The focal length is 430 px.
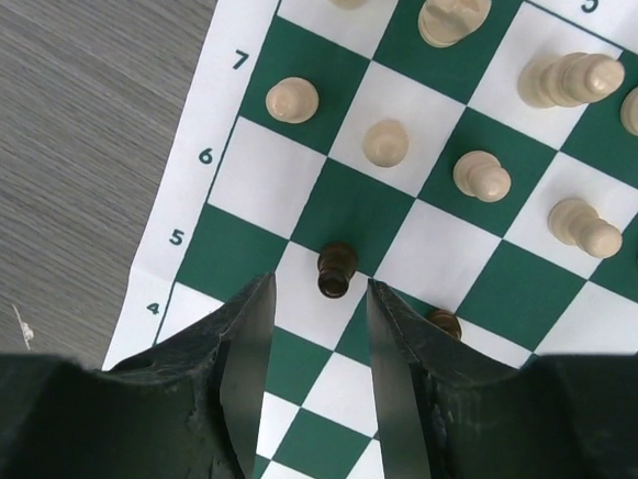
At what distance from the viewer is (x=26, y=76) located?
164 mm

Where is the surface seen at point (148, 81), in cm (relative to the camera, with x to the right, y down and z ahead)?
(-6.3, -5.8, 16.0)

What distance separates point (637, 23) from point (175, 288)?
0.19 m

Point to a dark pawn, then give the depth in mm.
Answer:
(336, 271), 150 mm

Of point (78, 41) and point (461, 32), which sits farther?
point (78, 41)

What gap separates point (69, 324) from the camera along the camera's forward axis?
0.20 m

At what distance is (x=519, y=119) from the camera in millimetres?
148

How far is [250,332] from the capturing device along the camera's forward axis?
10.4 centimetres

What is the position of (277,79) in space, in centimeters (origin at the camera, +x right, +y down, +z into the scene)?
(-1.5, -5.7, 15.3)

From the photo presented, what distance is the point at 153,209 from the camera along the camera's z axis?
0.576ft

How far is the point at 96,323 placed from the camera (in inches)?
7.80

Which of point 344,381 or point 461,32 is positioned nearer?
point 461,32

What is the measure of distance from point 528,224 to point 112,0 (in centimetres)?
17.1

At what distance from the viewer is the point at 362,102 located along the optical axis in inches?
6.00

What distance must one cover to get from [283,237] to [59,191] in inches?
3.76

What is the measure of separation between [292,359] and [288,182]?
79mm

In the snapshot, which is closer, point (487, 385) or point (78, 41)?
point (487, 385)

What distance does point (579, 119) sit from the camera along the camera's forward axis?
0.15 metres
